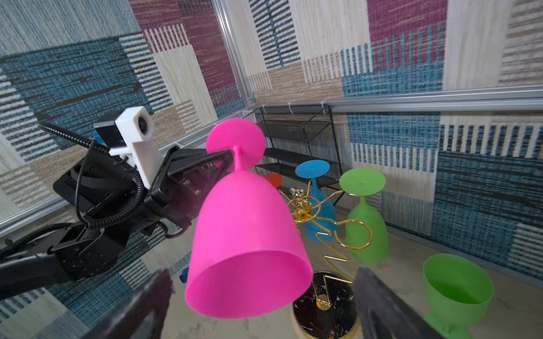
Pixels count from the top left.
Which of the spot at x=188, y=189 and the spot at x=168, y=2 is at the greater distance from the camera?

the spot at x=168, y=2

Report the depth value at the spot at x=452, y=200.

around 52 cm

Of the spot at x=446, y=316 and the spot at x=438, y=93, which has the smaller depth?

the spot at x=446, y=316

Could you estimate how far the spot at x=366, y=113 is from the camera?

around 57 cm

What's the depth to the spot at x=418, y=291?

around 49 cm

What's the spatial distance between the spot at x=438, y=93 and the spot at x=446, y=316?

around 37 cm

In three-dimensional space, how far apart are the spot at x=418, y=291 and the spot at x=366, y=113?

around 42 cm

